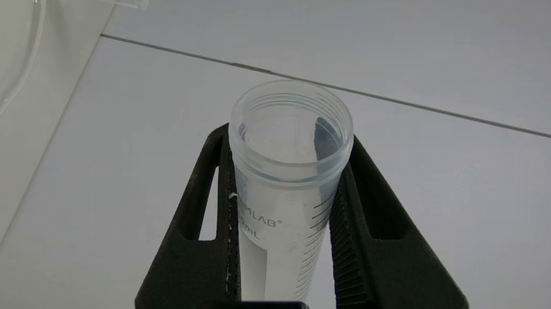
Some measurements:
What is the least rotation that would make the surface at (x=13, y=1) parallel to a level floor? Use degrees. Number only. 0
